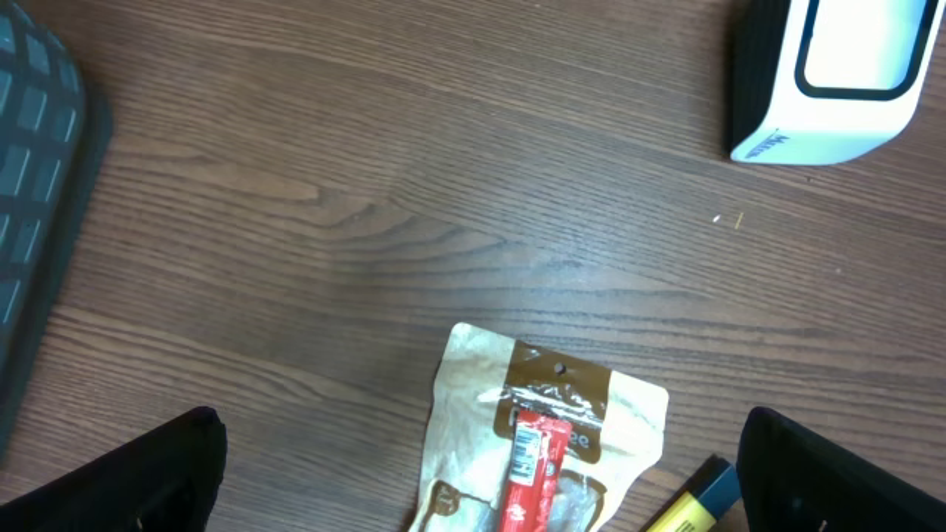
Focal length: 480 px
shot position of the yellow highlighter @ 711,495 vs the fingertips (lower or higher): Lower
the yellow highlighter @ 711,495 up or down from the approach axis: Down
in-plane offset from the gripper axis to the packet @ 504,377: 19 millimeters right; 131 millimeters down
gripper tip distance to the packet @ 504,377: 224 millimeters
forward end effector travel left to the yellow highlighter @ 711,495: 146 millimeters
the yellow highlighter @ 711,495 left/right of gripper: Right
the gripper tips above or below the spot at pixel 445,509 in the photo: Above
